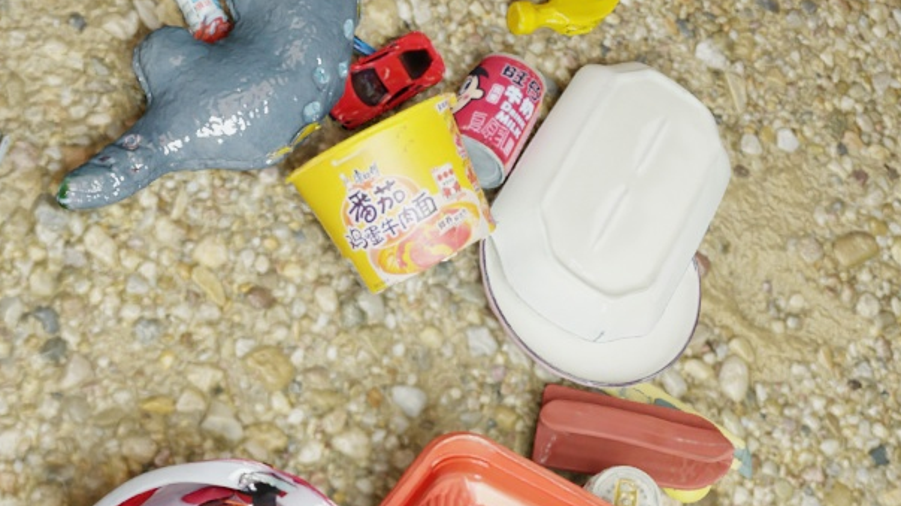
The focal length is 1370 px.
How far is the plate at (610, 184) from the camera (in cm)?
109.0
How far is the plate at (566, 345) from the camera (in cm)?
108.8
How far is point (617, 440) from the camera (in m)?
0.985
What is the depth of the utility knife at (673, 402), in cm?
109.0
